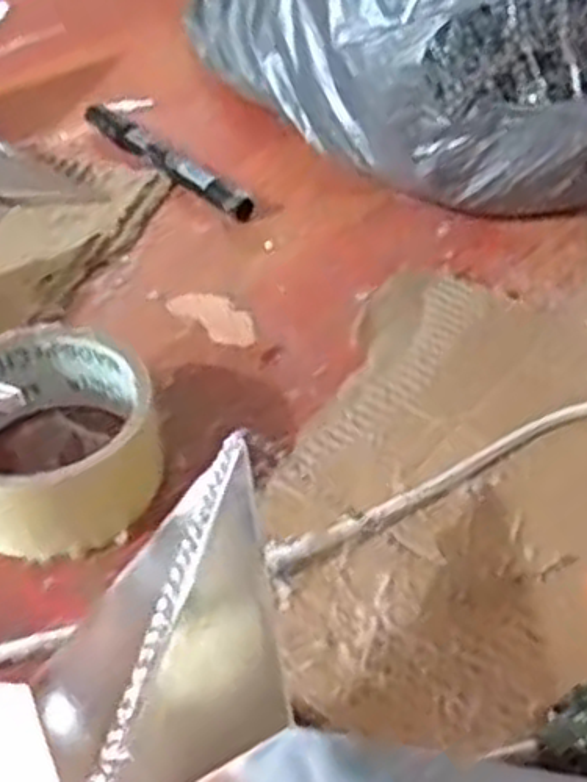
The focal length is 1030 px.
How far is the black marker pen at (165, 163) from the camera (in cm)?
57.1
